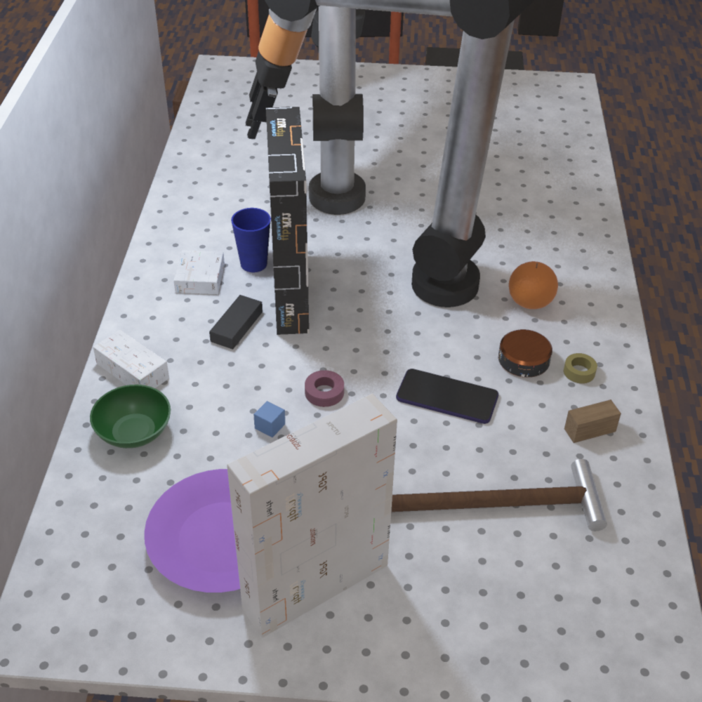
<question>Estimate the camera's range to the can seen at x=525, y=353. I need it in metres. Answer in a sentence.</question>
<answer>It's about 1.66 m away.</answer>
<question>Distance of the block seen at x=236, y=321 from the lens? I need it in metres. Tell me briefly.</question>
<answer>Close to 1.72 m.</answer>
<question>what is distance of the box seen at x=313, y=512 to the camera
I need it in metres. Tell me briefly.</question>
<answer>Around 1.21 m.</answer>
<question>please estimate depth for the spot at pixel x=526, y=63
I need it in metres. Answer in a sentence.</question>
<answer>I'd say 4.09 m.</answer>
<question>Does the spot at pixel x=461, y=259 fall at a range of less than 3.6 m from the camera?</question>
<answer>Yes.</answer>
